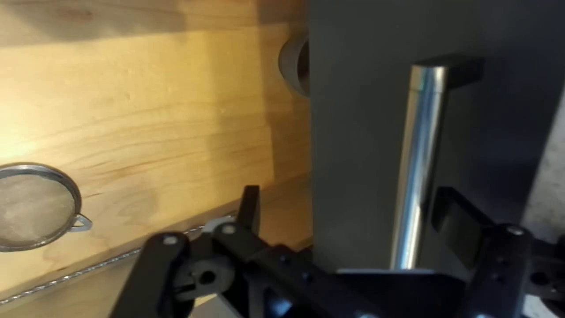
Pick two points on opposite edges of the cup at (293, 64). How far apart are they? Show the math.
Real span ≈ 5.7 cm
Edges: (293, 36), (294, 90)
Apparent span = √((294 - 293)² + (90 - 36)²) = 54 px
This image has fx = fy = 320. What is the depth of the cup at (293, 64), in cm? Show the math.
Distance = focal length × real span / apparent span = 320 × 5.7 / 54 = 33.8 cm
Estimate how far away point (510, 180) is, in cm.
14.1
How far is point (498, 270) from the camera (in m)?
0.087
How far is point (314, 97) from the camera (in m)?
0.243
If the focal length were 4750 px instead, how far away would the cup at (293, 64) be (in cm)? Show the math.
Distance = focal length × real span / apparent span = 4750 × 5.7 / 54 = 501.4 cm
